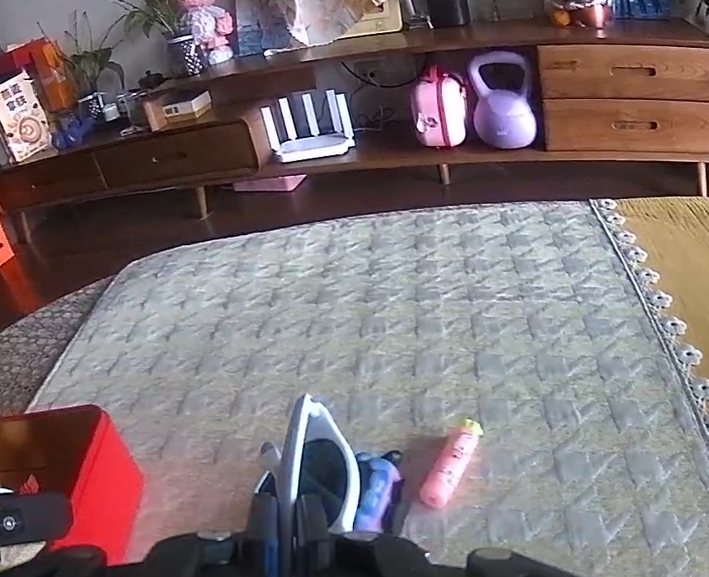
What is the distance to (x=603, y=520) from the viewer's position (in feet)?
0.97

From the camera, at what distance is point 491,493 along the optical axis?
1.076 ft

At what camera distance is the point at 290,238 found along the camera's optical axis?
627mm

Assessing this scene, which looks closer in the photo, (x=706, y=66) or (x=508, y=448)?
(x=508, y=448)

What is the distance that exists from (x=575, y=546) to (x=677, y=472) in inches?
3.22

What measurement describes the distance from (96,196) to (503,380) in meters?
1.95

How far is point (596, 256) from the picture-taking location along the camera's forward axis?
0.52m

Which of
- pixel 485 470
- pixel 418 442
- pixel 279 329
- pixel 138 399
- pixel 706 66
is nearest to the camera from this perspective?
pixel 485 470

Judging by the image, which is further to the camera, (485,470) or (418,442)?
(418,442)

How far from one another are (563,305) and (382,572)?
420 mm

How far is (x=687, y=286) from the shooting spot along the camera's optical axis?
0.46 m

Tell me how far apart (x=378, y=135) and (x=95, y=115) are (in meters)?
1.06

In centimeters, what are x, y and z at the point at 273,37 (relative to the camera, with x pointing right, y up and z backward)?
(-24.4, 82.1, -187.7)

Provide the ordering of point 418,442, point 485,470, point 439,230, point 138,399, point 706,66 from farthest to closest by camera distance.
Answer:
point 706,66
point 439,230
point 138,399
point 418,442
point 485,470

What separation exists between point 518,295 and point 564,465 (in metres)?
0.18

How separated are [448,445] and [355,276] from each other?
0.773 ft

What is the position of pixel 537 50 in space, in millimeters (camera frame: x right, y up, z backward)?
(477, 617, -1458)

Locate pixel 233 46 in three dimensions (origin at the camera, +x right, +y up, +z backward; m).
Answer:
(-0.384, 0.819, -1.929)

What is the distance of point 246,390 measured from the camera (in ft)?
1.47

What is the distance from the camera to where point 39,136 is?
2111 mm

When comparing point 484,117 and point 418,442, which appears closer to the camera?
point 418,442

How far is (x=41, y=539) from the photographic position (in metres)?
0.17

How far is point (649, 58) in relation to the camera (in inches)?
54.15
